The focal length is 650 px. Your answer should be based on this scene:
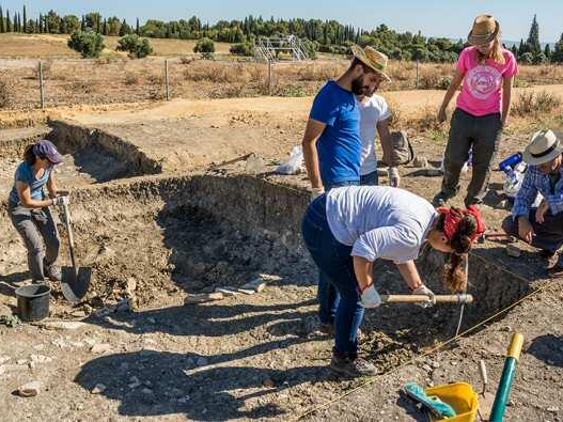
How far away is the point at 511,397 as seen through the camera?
12.5 ft

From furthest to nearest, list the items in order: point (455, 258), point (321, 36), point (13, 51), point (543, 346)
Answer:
point (321, 36) → point (13, 51) → point (543, 346) → point (455, 258)

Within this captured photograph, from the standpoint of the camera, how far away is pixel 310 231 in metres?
3.88

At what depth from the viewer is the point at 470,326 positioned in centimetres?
531

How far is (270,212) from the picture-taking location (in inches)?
320

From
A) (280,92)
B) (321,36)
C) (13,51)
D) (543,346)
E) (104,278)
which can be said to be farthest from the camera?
(321,36)

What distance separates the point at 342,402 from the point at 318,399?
19.5 inches

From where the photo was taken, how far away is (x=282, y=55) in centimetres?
3482

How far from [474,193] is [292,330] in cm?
228

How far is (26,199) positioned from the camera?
6325 millimetres

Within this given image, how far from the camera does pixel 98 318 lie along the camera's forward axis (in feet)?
19.6

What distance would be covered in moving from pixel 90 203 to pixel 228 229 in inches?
71.8

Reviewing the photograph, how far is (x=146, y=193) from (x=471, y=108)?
4635 mm

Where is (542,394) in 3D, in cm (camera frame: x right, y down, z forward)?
(155, 109, 384)

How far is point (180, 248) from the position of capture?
327 inches

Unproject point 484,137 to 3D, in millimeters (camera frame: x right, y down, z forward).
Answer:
(1872, -680, 5980)

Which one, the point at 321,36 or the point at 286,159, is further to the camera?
the point at 321,36

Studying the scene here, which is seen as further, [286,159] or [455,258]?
[286,159]

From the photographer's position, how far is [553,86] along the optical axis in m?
22.8

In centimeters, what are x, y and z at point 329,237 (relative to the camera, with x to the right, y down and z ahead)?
(28, 15, 377)

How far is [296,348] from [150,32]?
57.8m

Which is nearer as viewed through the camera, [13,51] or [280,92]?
[280,92]

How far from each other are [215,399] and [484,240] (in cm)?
299
